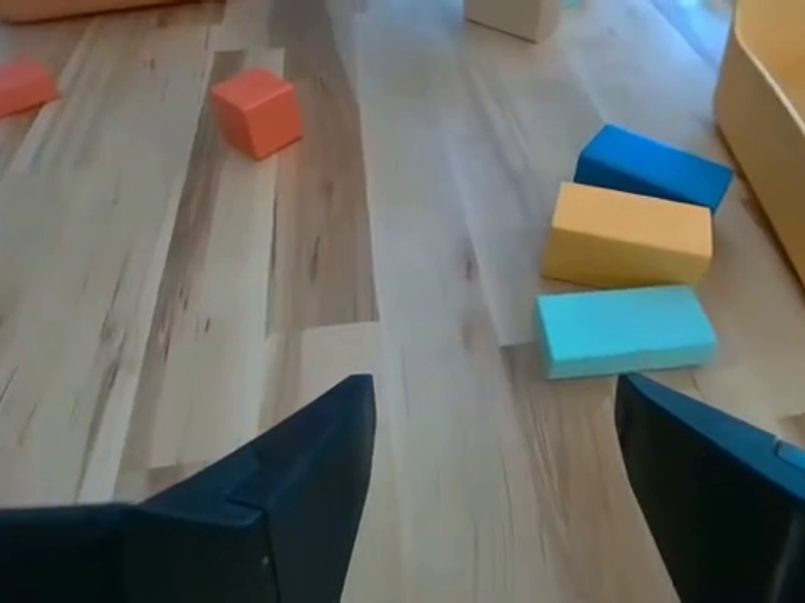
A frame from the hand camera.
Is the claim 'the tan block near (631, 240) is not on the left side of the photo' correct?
yes
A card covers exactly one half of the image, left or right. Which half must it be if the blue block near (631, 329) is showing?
left
